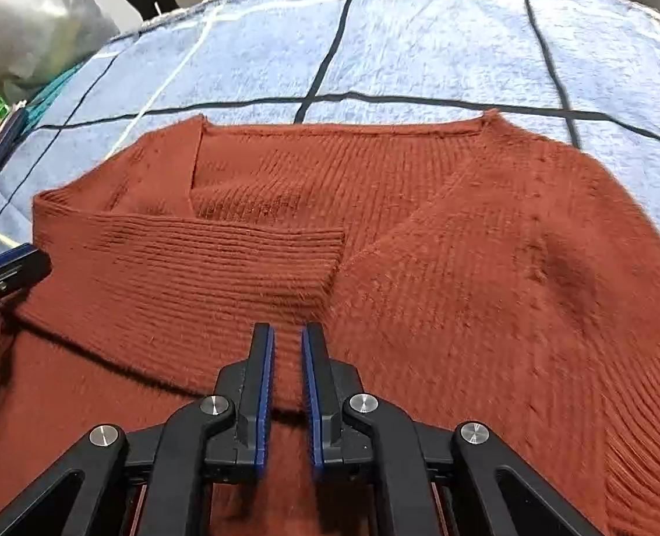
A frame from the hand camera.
- For this photo, is the spot at pixel (172,268) or the spot at pixel (437,60) closer to the camera?
- Pretty sure it's the spot at pixel (172,268).
- Of the spot at pixel (423,50) and the spot at pixel (389,261), which is a longer way from the camera?
- That's the spot at pixel (423,50).
- Estimate depth: the spot at pixel (167,451).
- Around 6.0 centimetres.
- Tell me the distance between the camera and the spot at pixel (415,246).
- It's 14.0 centimetres away.
